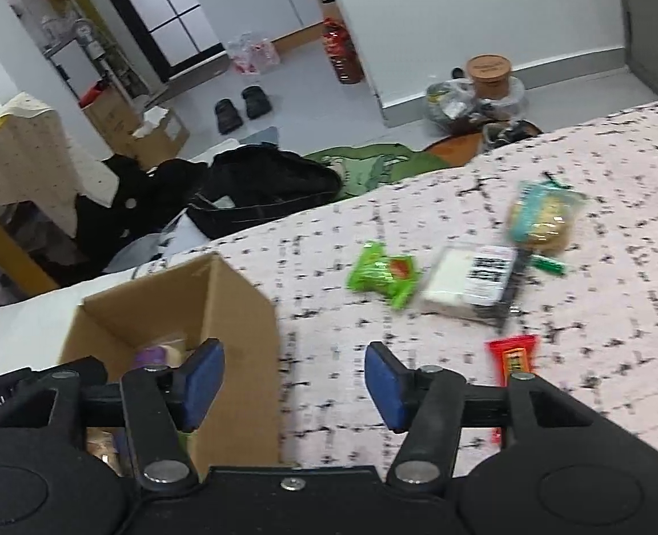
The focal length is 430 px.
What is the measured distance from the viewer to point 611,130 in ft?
1.07

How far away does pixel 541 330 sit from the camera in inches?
10.32

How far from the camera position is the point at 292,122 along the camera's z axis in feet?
5.25

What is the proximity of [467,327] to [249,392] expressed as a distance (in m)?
0.16

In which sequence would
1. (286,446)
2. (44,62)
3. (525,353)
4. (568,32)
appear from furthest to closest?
(44,62) > (568,32) > (286,446) > (525,353)

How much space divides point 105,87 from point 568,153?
187.9cm

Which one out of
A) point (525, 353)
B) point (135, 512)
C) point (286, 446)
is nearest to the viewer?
point (135, 512)

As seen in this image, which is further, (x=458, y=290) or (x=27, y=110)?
(x=27, y=110)

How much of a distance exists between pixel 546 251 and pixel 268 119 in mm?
1587

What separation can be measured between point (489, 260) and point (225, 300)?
180mm

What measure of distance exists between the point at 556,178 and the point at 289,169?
0.87 metres

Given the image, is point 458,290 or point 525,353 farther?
point 458,290

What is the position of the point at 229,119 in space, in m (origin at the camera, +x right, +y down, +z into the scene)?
(-0.423, -0.642, 1.737)

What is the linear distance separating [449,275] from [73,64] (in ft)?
9.23

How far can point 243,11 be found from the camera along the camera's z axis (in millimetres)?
2076

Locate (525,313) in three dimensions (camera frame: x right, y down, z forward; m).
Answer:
(0.138, 0.033, 0.275)

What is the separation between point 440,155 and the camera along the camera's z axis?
44.83 inches

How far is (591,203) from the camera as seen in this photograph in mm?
296

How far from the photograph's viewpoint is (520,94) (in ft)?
3.52

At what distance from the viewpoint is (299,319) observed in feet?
1.18

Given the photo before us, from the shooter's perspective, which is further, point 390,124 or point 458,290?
point 390,124

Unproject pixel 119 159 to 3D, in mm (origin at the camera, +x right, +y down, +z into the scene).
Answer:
(-717, -368, 1311)

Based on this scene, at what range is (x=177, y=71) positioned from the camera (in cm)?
281.9
